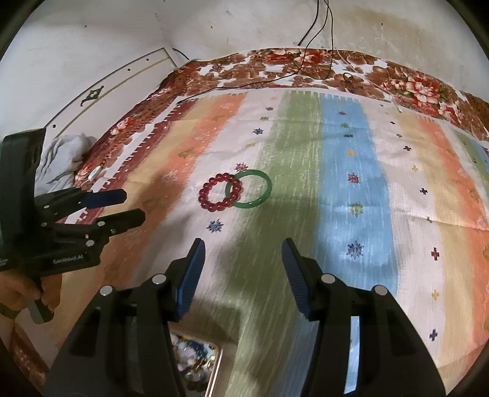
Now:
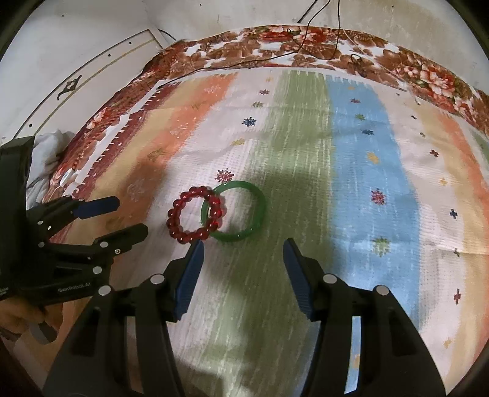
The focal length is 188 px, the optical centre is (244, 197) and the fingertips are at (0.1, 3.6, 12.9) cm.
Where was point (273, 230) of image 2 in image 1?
[277, 201]
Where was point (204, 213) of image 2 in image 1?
[227, 190]
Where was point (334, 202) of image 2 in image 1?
[320, 182]
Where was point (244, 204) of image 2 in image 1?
[255, 185]
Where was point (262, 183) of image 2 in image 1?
[269, 172]
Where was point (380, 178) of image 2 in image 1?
[355, 166]
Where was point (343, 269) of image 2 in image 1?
[328, 223]
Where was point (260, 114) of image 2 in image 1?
[266, 125]
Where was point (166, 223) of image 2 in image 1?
[197, 198]
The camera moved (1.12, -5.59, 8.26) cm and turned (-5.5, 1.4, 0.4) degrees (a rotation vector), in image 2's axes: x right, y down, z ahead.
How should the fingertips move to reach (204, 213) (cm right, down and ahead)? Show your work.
Same point in image 1: (227, 190)
Lens distortion: small
Without the rotation = (227, 190) rotated by (5.5, -1.4, -0.4) degrees = (222, 172)
Parallax in y = 172 − 213 = -41 px
Pixels from centre = 172 − 197 = -25 px
Depth = (focal length × move down − pixels from centre × move ahead) / parallax = (188 × (-5.59) − (-25) × 8.26) / (-41) = (-1050.92 − (-206.5)) / (-41) = -844.42 / (-41) = 20.6 cm
Right of the camera = (x − centre x) × depth / focal length = (204 − 244) × 20.6 / 188 = -4.4 cm
Down from the camera = (y − centre y) × depth / focal length = (213 − 197) × 20.6 / 188 = 1.8 cm
Offset = (right, down, depth) − fingertips = (-4.4, 1.8, 20.6) − (0.1, 3.6, 12.9) = (-4.5, -1.8, 7.7) cm
Between the fingers? no
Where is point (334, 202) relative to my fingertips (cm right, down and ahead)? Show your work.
Same point in image 1: (320, 182)
Lens distortion: small
Without the rotation = (320, 182) rotated by (5.5, -1.4, -0.4) degrees = (315, 163)
Parallax in y = 163 − 202 = -39 px
Pixels from centre = 163 − 197 = -34 px
Depth = (focal length × move down − pixels from centre × move ahead) / parallax = (188 × (-5.59) − (-34) × 8.26) / (-39) = (-1050.92 − (-280.84)) / (-39) = -770.08 / (-39) = 19.7 cm
Right of the camera ≈ 10.3 cm
Down from the camera ≈ 0.6 cm
Offset = (right, down, depth) − fingertips = (10.3, 0.6, 19.7) − (0.1, 3.6, 12.9) = (10.2, -3.0, 6.8) cm
Between the fingers? no
